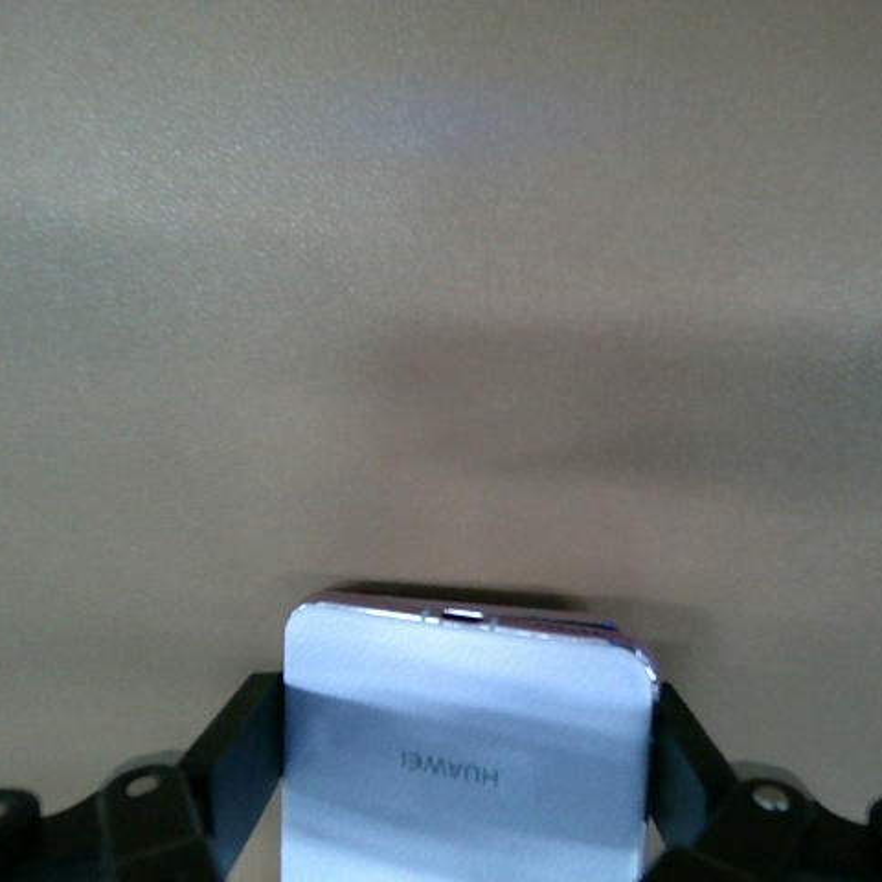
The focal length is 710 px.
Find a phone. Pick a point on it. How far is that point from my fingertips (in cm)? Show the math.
Where the fingertips would meet: pixel (470, 702), depth ≈ 16.4 cm
Phone: pixel (469, 739), depth ≈ 13.3 cm
Forward = object depth - fingertip depth = 13.3 - 16.4 = -3.1 cm
Right of the fingertips ≈ 0.2 cm
Down from the fingertips ≈ -0.4 cm
Straight-line distance = √(forward² + right² + down²) = √((-3.1)² + 0.2² + (-0.4)²) = 3.1 cm
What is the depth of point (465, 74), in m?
0.13
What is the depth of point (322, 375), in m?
0.14
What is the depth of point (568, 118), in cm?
13.3
